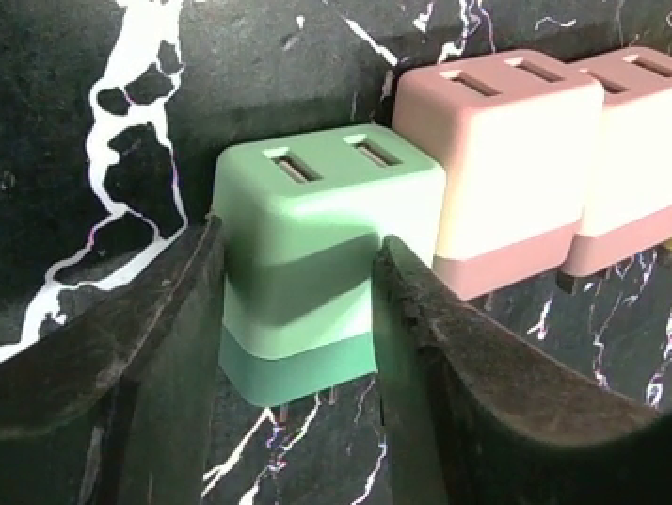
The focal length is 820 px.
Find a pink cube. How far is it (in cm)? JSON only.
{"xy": [494, 112], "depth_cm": 15.4}
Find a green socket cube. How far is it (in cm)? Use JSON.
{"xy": [328, 189], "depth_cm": 14.1}
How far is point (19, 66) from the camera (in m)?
0.13
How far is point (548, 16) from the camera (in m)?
0.19
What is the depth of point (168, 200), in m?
0.15
